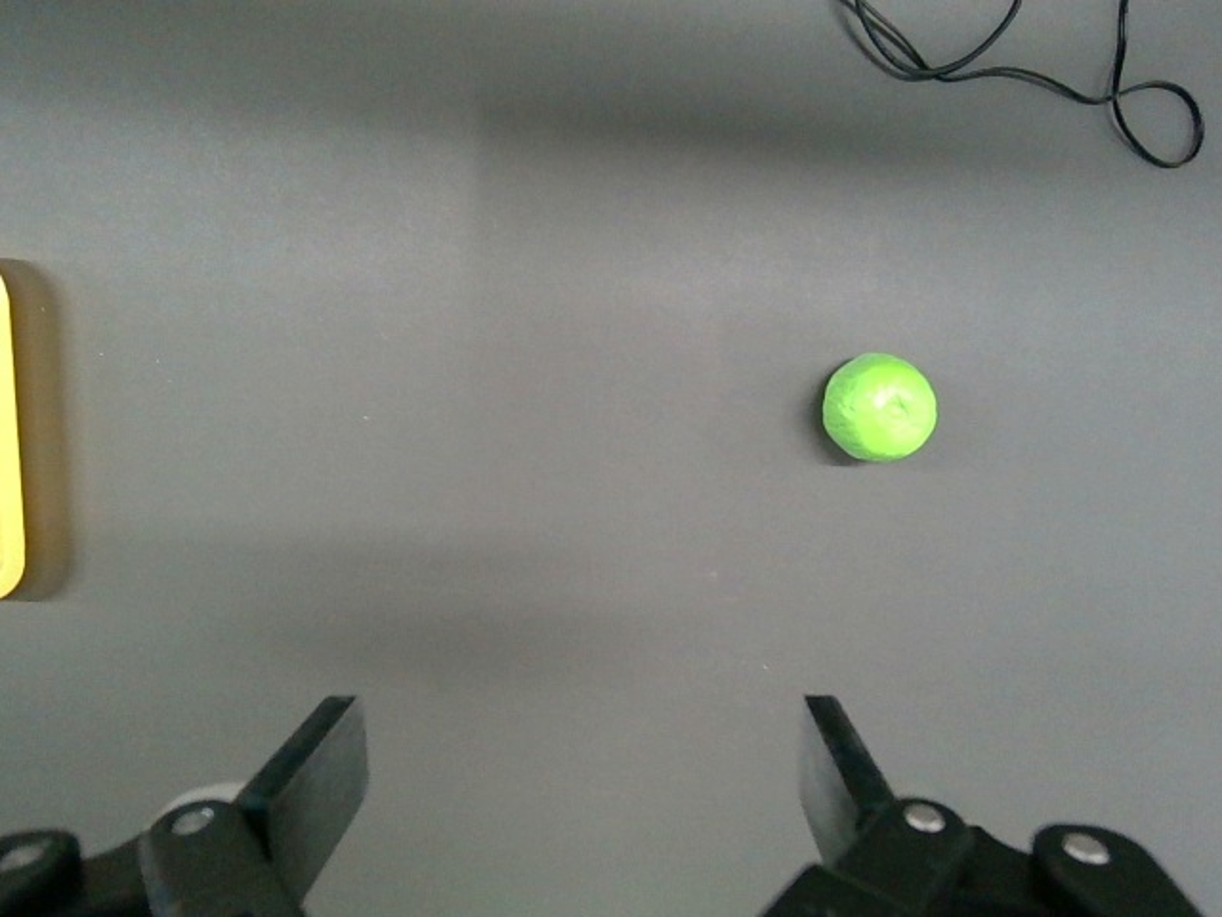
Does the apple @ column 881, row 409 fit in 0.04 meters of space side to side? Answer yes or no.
no
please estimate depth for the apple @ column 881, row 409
490 millimeters
